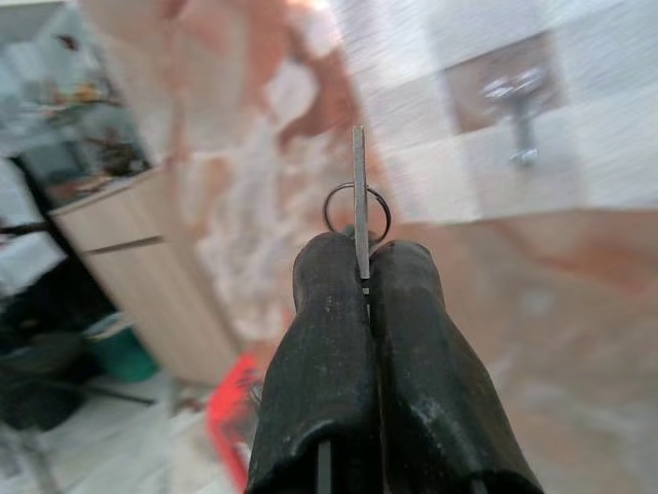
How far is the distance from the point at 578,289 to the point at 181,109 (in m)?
0.213

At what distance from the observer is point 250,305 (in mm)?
284

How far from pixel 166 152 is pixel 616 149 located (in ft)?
0.754

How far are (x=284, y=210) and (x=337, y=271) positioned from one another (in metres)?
0.148

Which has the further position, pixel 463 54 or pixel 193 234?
pixel 193 234

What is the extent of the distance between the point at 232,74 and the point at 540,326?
182mm

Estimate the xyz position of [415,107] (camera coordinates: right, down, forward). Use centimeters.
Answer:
(3.2, -5.4, 16.1)

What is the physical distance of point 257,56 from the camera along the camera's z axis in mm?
189

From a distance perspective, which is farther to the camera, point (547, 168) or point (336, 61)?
point (336, 61)

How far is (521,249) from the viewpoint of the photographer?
0.167 m

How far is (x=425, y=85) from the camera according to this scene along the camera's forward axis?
15.5cm

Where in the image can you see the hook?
(520, 121)

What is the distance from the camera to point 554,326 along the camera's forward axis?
176 millimetres

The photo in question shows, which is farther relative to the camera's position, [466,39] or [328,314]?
[466,39]

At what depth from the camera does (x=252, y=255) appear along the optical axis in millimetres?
259

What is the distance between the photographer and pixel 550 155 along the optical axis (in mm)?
143

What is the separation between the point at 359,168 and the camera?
0.428ft

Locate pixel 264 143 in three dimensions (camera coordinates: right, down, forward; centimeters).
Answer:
(-3.5, -5.3, 21.1)
